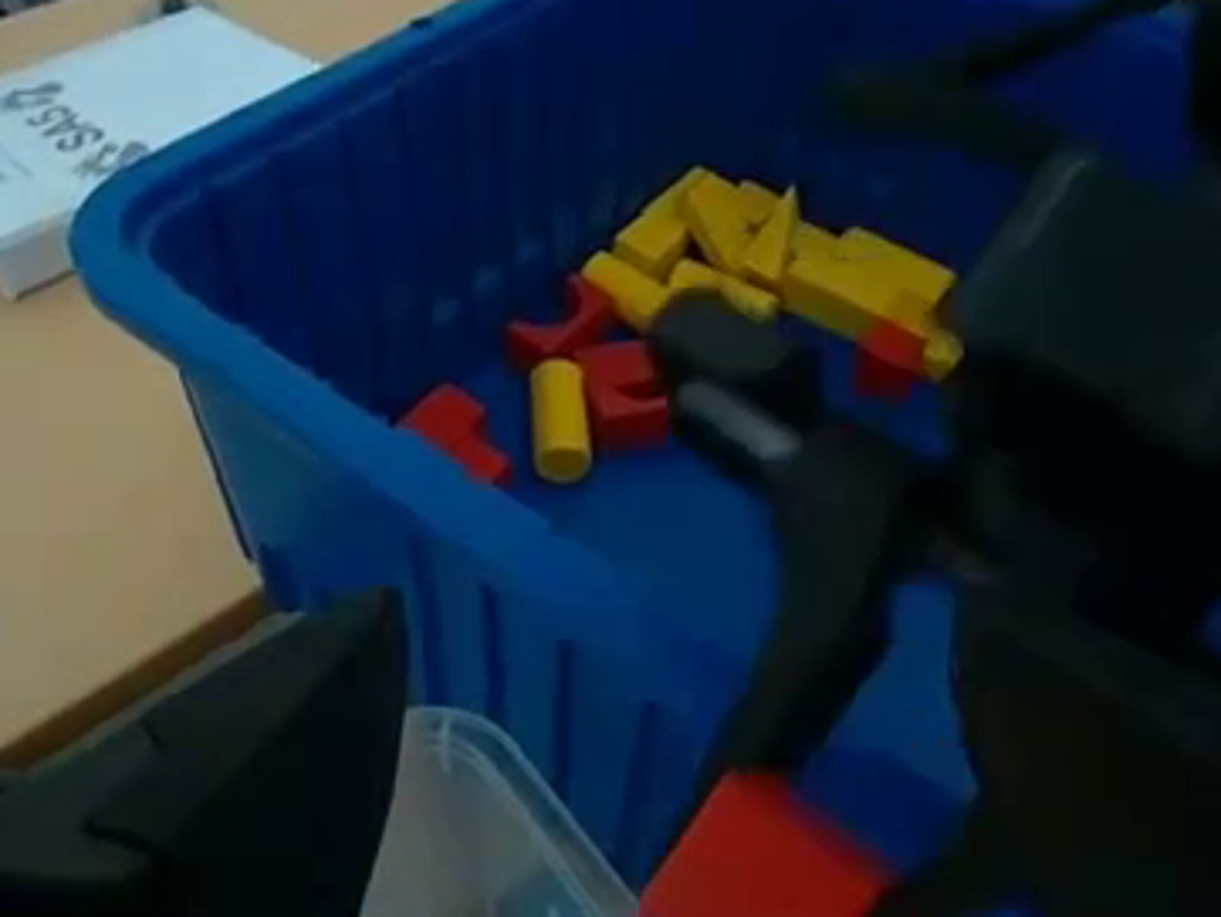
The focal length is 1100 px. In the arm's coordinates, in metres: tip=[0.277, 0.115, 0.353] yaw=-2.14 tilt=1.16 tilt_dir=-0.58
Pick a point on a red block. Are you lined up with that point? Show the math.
Red block: at (762, 884)
Where the gripper would land if it went straight down: below the image
Gap right in the image ≈ 0.022 m
Gap up in the image ≈ 0.019 m
Image right, in the arm's axes = (cos(yaw), sin(yaw)) = (cos(-2.14), sin(-2.14)) = (-0.539, -0.842)
Image up, in the arm's axes = (-sin(yaw), cos(yaw)) = (0.842, -0.539)
Move = gap right × image right + gap up × image up = 0.022 × (-0.539, -0.842) + 0.019 × (0.842, -0.539) = (0.004, -0.029) m
Target = tip + move = (0.277, 0.115) + (0.004, -0.029) = (0.281, 0.086) m
Length of the move = √(0.004² + (-0.029)²) = 0.029 m
Lined up (within 0.02 m)? 0.029 ≥ 0.02, so no
